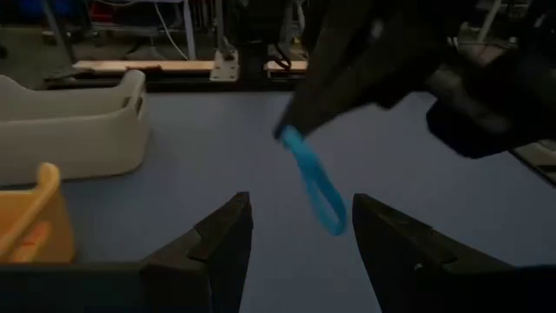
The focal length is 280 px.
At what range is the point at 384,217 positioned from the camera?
0.083 metres

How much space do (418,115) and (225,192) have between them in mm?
369

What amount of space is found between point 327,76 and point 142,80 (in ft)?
1.027

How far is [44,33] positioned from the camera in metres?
3.235

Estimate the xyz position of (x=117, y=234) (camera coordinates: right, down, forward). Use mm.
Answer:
(-155, 72, 267)

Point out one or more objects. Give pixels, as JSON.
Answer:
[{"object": "hanging blue band", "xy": [314, 181]}]

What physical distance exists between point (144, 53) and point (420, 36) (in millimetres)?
3476

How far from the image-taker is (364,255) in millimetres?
96

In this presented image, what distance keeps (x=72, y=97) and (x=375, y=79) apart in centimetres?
42.0

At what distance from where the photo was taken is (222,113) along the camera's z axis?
469mm

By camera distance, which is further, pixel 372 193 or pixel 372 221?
pixel 372 193

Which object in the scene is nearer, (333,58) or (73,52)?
(333,58)

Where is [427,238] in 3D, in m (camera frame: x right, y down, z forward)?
(0.037, 0.020, 0.070)

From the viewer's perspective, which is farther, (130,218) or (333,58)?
(130,218)

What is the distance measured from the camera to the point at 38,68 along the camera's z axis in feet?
8.676

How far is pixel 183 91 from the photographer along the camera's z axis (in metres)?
0.529

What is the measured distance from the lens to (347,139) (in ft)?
1.373

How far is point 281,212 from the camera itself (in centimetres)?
29.8
